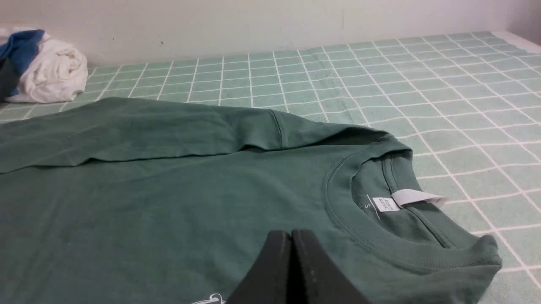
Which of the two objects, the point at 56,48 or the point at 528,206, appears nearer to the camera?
the point at 528,206

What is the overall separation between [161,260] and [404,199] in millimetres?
218

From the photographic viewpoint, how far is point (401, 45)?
0.74m

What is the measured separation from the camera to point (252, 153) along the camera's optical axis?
1.446ft

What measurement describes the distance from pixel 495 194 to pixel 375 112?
0.19m

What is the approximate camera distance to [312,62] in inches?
27.15

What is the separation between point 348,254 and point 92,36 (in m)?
0.65

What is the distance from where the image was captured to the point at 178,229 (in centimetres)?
34.4

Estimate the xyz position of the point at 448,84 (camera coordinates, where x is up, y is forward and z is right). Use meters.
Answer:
(0.112, 0.574, 0.253)

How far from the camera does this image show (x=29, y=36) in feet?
2.15

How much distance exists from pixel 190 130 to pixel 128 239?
183mm

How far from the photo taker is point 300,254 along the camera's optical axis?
3.81 inches

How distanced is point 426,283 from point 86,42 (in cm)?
71.3

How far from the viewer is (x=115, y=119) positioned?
0.50m

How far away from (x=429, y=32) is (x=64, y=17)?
2.260 ft

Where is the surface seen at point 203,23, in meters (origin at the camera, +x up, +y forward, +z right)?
(0.253, 0.713, -0.140)

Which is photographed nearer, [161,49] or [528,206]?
[528,206]

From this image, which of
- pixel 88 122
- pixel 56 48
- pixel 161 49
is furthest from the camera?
pixel 161 49

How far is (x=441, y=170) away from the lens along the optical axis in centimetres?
39.4

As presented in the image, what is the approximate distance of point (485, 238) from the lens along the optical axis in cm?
30.4

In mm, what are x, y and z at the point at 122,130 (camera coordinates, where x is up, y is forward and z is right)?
(36, 485, -197)

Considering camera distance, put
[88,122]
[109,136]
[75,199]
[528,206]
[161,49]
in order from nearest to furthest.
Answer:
[528,206] < [75,199] < [109,136] < [88,122] < [161,49]

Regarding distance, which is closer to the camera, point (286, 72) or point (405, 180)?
point (405, 180)
